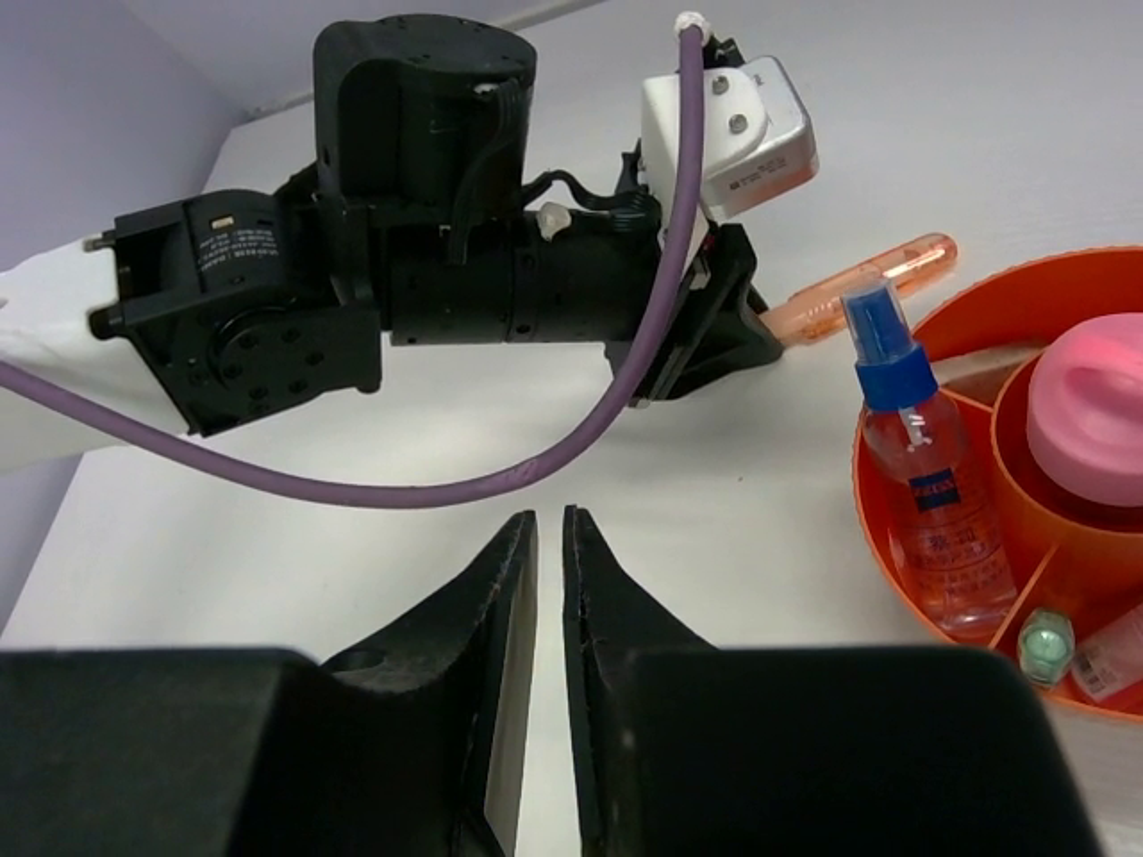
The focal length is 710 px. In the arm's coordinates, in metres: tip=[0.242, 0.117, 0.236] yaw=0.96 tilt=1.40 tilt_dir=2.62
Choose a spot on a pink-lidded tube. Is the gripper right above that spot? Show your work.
Pink-lidded tube: at (911, 266)
Spot straight below the gripper: (804, 676)
Error right in the image ≈ 0.089 m
Error up in the image ≈ 0.185 m
Image right, in the arm's axes = (cos(yaw), sin(yaw)) = (cos(0.96), sin(0.96)) = (0.574, 0.819)
Image up, in the arm's axes = (-sin(yaw), cos(yaw)) = (-0.819, 0.574)
Move = error right * image right + error up * image up = 0.089 * (0.574, 0.819) + 0.185 * (-0.819, 0.574) = (-0.100, 0.179) m
Goal = tip + move = (0.242, 0.117) + (-0.100, 0.179) = (0.142, 0.296) m
Length of the move = sqrt((-0.100)^2 + 0.179^2) = 0.205 m
Lined up (within 0.02 m)? 0.205 >= 0.02, so no
